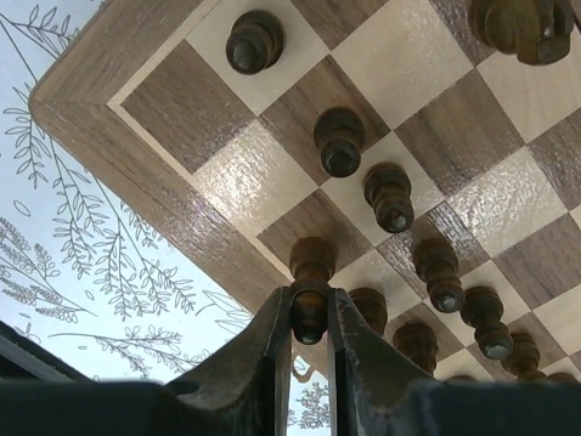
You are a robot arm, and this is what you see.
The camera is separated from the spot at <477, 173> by 15cm.
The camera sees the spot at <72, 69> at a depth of 15cm.
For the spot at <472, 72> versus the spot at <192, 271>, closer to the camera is the spot at <472, 72>.
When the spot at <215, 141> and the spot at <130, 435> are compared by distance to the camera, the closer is the spot at <130, 435>.
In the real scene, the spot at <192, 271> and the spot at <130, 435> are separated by 18cm, point to point.
